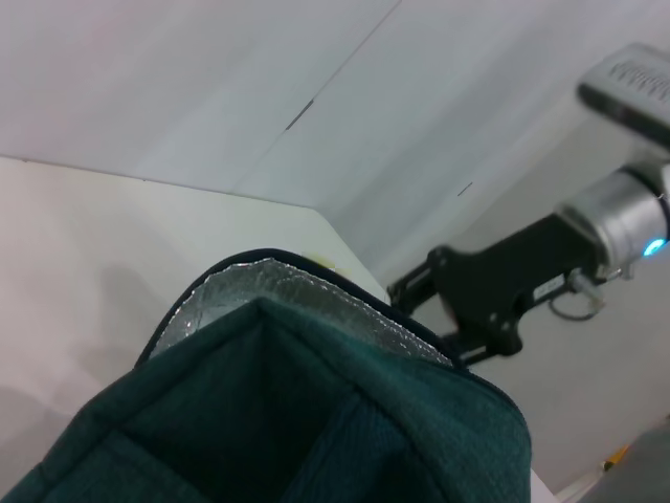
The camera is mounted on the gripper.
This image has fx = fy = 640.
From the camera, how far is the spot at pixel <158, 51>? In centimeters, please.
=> 48.8 centimeters
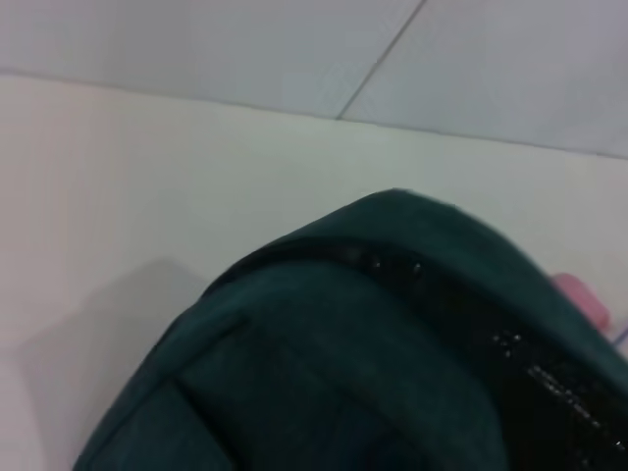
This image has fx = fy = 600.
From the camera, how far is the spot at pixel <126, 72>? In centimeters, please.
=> 42.9 centimeters
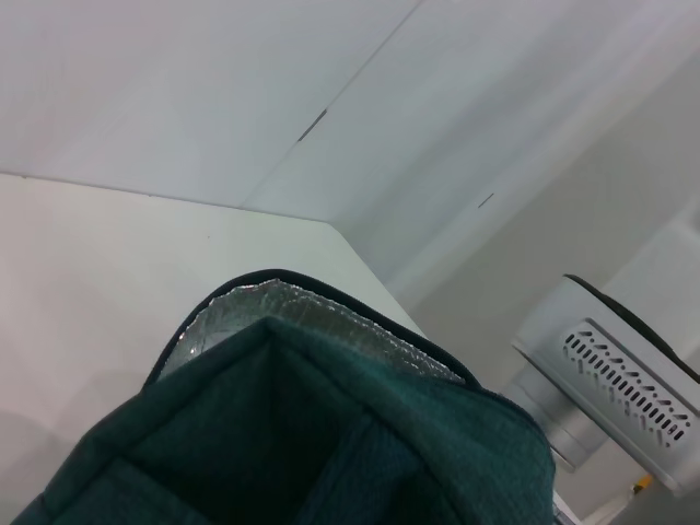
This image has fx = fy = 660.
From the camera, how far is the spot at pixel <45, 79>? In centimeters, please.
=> 43.8 centimeters
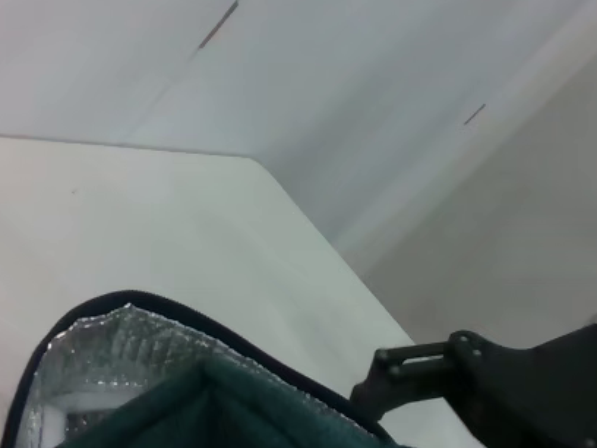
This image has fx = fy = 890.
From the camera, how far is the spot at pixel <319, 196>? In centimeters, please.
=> 117.9 centimeters
